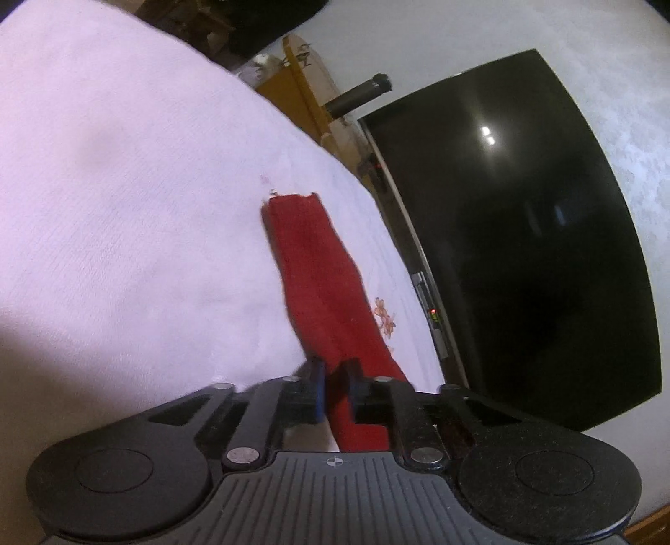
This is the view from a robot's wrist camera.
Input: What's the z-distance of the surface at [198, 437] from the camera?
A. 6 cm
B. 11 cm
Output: A.
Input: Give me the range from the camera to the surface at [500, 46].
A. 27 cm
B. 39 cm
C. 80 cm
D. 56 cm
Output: C.
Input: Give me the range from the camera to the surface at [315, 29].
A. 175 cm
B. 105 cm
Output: B.
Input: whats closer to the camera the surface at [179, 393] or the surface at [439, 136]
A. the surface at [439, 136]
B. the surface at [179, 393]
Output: B.
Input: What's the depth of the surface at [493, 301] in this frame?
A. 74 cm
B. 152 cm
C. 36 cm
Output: A.
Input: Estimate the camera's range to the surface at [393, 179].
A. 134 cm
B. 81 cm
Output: B.
